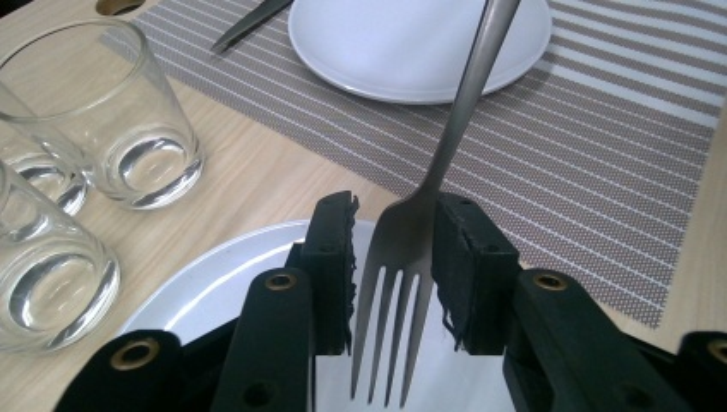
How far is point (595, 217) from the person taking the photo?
211 mm

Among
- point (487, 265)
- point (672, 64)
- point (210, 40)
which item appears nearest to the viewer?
point (487, 265)

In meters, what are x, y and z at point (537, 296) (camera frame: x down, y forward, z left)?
(0.016, 0.066, -0.031)

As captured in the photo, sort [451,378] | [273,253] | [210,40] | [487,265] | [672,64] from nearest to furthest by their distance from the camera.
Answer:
[487,265] < [451,378] < [273,253] < [672,64] < [210,40]

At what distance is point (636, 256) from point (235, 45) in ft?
1.053

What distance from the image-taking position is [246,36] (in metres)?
0.316

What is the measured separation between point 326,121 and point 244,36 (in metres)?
0.127

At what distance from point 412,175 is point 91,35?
0.631 ft

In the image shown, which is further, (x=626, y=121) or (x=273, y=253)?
(x=626, y=121)

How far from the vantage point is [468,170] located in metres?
0.232

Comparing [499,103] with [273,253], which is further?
[499,103]

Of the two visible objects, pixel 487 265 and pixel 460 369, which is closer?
pixel 487 265

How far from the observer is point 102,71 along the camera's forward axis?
214 mm

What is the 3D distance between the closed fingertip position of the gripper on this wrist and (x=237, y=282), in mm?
108

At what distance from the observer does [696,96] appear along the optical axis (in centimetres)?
25.3

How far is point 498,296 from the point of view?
7.4 centimetres

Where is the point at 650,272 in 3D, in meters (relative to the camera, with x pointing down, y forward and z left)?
(0.034, 0.192, -0.150)

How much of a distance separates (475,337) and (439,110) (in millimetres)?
209

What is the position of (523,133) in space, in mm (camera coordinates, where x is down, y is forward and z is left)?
(-48, 245, -106)

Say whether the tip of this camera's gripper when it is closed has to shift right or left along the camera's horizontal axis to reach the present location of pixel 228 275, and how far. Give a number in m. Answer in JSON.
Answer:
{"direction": "left", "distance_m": 0.077}

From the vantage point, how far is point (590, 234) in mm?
205

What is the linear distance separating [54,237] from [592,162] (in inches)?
11.37

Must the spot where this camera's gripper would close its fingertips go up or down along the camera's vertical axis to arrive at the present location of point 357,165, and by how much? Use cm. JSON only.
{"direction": "up", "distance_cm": 3.3}

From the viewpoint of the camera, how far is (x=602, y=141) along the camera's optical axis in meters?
0.238

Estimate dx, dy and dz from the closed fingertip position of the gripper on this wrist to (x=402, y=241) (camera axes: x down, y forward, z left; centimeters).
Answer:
(0.5, 1.8, -0.4)

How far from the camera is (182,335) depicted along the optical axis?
176 millimetres

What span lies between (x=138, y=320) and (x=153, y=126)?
0.096 meters
